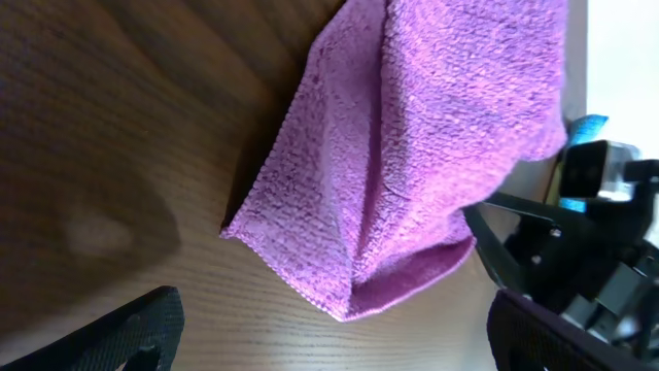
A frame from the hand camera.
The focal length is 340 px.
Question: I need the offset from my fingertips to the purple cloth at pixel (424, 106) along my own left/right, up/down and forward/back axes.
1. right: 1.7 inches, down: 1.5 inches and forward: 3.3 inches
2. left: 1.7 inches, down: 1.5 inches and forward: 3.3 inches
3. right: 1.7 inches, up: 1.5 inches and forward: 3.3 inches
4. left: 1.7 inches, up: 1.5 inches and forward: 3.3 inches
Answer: 3

